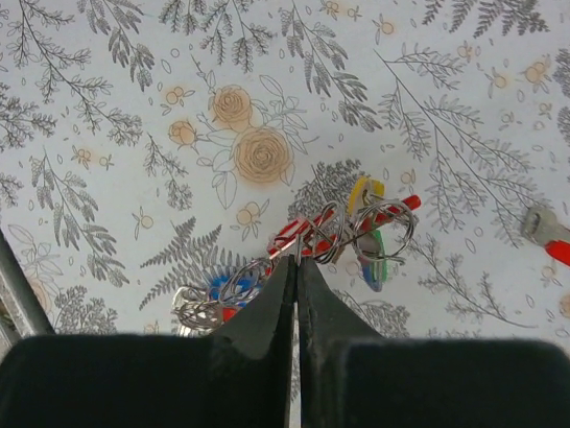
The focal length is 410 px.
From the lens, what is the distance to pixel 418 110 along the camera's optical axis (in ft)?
0.922

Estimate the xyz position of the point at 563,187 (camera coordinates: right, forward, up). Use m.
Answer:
(0.194, 0.276, 0.019)

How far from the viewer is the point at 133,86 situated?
28.7cm

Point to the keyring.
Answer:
(323, 232)

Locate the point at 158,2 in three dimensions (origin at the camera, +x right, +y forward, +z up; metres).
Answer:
(-0.089, 0.289, 0.149)

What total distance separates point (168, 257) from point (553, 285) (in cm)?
26.5

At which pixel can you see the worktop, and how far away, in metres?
(120, 167), 0.284 metres

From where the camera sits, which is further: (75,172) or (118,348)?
(75,172)

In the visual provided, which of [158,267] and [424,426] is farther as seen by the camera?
[158,267]

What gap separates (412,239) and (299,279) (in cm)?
17.6

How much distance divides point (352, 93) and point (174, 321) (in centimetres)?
19.8

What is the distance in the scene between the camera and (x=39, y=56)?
0.289 m

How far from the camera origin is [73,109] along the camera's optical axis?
0.287 metres

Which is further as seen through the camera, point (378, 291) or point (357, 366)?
point (378, 291)

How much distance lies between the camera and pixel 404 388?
0.103ft

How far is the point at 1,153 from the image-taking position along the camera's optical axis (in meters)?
0.287

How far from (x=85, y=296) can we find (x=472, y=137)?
0.288 meters

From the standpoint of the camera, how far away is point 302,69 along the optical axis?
0.284m

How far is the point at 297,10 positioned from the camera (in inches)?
11.28
